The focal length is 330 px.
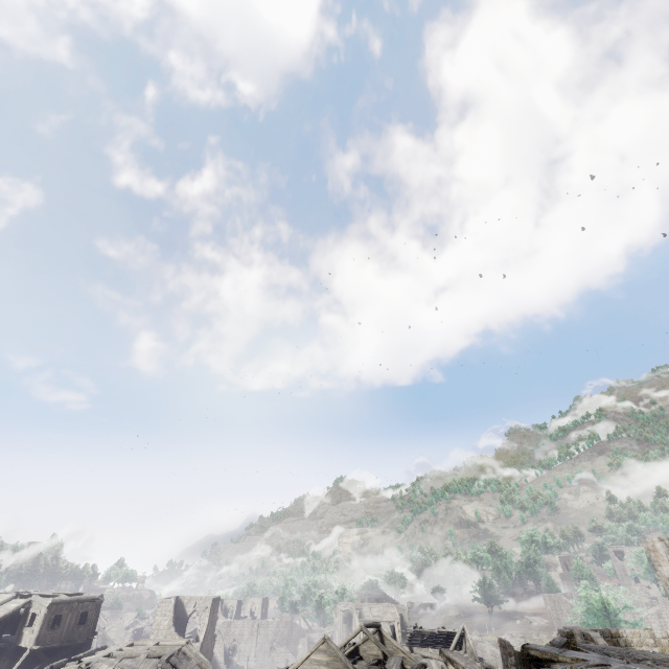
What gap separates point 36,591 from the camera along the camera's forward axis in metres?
34.7

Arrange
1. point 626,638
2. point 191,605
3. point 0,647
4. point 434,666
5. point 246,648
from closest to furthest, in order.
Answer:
point 626,638 → point 0,647 → point 434,666 → point 191,605 → point 246,648

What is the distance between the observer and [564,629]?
24.5 meters

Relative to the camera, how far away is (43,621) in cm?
2761

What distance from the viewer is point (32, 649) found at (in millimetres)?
26562

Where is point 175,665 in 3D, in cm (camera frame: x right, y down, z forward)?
(-1191, 2471, 2498)

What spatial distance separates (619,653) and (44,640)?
133 ft

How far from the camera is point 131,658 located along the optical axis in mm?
25641

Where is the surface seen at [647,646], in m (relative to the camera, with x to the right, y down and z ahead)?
(22.56, 22.49, 24.11)

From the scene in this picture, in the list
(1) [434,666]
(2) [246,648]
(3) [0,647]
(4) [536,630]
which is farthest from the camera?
(4) [536,630]

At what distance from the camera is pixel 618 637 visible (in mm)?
24344

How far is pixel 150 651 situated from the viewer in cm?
2603

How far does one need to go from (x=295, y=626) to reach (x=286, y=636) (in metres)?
2.18

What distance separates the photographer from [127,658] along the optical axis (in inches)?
1008

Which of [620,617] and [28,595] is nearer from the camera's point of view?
[28,595]

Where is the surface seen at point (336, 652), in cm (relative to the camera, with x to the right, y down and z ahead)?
(13, 2581, 2712)

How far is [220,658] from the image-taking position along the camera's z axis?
59500 mm

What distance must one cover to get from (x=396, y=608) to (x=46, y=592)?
169 ft

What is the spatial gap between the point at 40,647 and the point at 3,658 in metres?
3.36

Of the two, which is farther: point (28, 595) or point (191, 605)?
point (191, 605)

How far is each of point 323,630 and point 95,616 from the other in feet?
173

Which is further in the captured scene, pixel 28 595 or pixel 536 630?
pixel 536 630

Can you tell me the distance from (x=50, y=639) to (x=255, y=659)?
5523 cm
